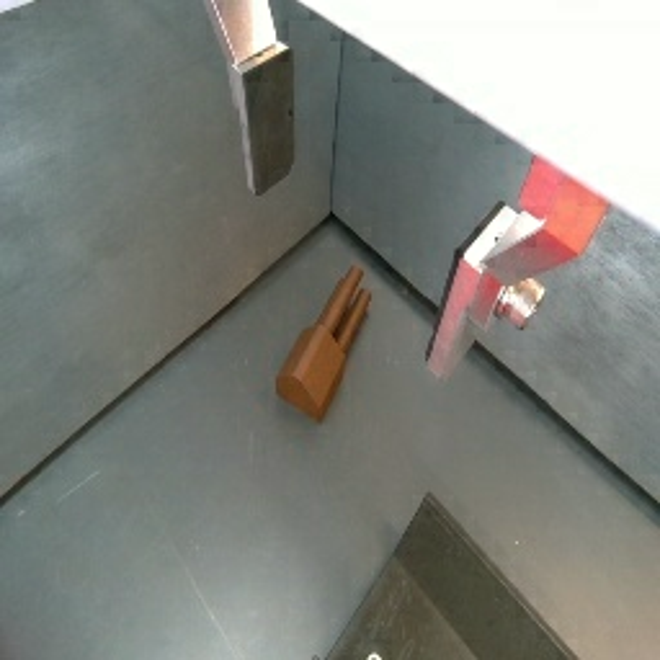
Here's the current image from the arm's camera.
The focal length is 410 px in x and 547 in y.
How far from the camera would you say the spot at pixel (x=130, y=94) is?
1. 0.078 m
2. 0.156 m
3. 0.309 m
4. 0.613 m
3
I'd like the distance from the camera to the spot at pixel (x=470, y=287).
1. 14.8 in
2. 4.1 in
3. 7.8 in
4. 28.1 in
2
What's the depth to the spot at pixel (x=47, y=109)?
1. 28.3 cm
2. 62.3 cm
1
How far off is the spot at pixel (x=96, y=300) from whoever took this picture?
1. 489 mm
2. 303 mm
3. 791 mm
2
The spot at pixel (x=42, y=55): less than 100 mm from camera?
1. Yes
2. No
2
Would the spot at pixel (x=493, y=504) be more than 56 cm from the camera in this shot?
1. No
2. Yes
1
